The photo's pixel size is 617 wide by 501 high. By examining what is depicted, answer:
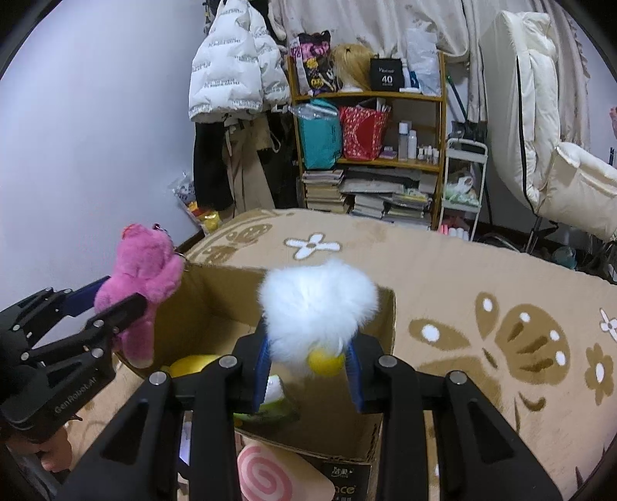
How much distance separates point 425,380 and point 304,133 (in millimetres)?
1089

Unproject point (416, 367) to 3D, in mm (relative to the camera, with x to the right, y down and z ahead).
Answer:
(129, 133, 239)

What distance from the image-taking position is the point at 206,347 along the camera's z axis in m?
0.286

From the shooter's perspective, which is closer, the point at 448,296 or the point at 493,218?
the point at 448,296

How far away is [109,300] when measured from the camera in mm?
127

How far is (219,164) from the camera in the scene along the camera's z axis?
39.74 inches

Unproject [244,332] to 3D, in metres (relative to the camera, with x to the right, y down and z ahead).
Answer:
(-0.086, 0.104, 0.304)

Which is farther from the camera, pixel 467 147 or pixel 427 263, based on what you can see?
pixel 467 147

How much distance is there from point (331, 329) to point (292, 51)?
1.197 meters

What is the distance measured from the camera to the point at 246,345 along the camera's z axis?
8.9 centimetres

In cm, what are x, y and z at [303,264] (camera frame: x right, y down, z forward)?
(-0.7, 1.5, 41.5)

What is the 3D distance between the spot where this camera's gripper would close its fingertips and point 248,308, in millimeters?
173

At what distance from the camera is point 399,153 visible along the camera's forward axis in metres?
0.995

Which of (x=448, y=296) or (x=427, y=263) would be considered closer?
(x=448, y=296)

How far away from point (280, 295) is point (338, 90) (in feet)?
3.749

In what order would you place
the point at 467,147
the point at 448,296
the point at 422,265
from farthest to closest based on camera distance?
1. the point at 467,147
2. the point at 422,265
3. the point at 448,296

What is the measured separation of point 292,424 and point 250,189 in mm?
1121

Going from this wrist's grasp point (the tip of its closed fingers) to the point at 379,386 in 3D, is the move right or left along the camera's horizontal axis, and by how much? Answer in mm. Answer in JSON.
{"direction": "right", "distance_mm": 23}

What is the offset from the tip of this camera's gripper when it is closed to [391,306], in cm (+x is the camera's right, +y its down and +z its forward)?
(6.9, 0.6, 5.8)

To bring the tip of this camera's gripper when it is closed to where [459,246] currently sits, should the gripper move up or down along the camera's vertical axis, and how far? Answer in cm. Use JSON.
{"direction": "up", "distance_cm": 5.7}

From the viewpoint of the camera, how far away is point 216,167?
1.005 meters

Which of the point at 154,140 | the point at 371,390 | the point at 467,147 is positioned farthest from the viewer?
the point at 154,140

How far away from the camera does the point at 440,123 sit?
0.789 meters

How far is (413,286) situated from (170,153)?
1258 mm

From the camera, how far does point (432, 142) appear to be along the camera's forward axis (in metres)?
0.996

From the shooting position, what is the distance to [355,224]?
0.526 meters

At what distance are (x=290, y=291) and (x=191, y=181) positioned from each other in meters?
1.233
